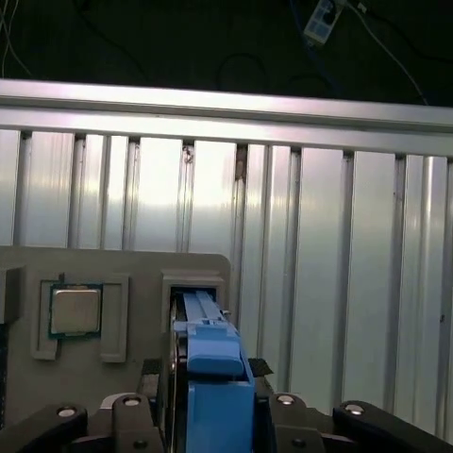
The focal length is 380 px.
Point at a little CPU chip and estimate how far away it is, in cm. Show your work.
Position in the image: (75, 302)
Edge pixels: (75, 336), (76, 285)
Span in pixels = √((76 - 75)² + (336 - 285)²) = 51 px
True span ≈ 3.5 cm
Depth = focal length × true span / span in pixels = 380 × 3.5 / 51 = 26.1 cm
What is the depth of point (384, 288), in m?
0.279
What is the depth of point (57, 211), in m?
0.276
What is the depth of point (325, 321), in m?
0.278
